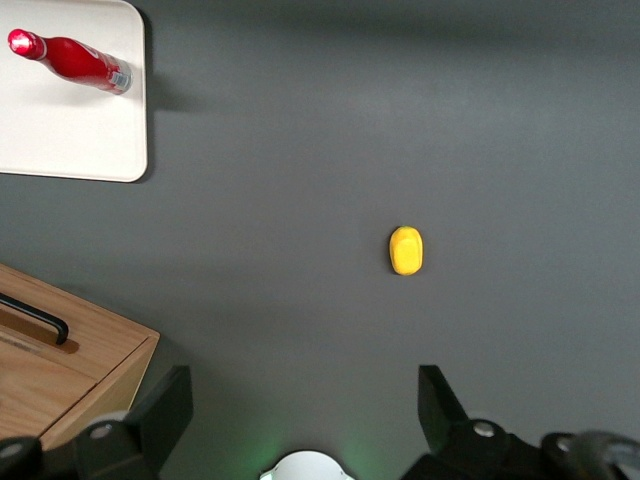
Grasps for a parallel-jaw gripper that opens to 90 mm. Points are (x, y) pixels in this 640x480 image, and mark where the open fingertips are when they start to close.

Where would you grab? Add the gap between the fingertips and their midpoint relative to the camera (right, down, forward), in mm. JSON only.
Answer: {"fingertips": [[382, 249], [424, 248]], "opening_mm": 69, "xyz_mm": [129, 14, 633]}

